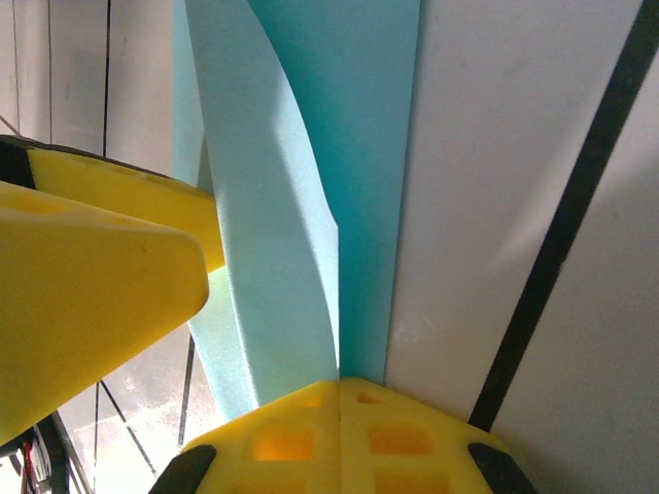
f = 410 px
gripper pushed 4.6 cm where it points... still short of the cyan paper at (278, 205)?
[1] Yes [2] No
[2]
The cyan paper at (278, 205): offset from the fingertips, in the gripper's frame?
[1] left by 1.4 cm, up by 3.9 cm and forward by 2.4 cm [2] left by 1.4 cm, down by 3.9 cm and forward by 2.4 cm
[1]
